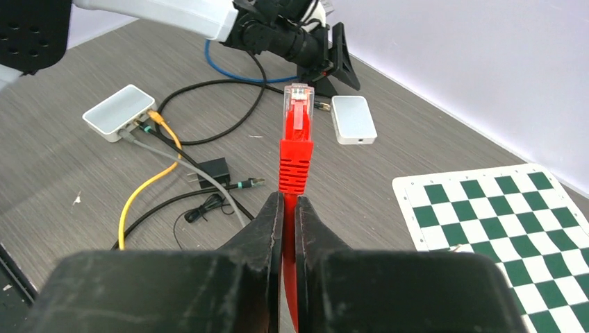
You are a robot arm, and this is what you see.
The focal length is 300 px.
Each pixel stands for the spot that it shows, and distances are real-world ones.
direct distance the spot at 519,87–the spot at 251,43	19 in
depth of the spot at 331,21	28 in
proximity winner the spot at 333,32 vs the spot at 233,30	The spot at 233,30
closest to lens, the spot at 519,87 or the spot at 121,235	The spot at 121,235
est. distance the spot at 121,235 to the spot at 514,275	23 in
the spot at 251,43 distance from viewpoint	17 in
